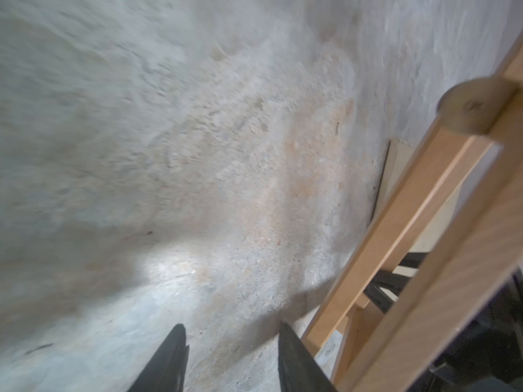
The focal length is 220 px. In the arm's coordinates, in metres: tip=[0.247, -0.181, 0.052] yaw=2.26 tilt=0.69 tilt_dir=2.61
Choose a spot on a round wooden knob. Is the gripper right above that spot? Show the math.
Round wooden knob: pixel (472, 105)
Going straight down, the gripper lands at: (190, 281)
Gap right in the image ≈ 0.069 m
Gap up in the image ≈ 0.085 m
Image right, in the arm's axes = (cos(yaw), sin(yaw)) = (cos(2.26), sin(2.26)) = (-0.636, 0.772)
Image up, in the arm's axes = (-sin(yaw), cos(yaw)) = (-0.772, -0.636)
Move = gap right · image right + gap up · image up = 0.069 · (-0.636, 0.772) + 0.085 · (-0.772, -0.636) = (-0.110, -0.001) m
New position = tip + move = (0.247, -0.181) + (-0.110, -0.001) = (0.137, -0.182) m
Distance to move = √((-0.110)² + (-0.001)²) = 0.110 m
Lined up (within 0.02 m)? 0.110 ≥ 0.02, so no
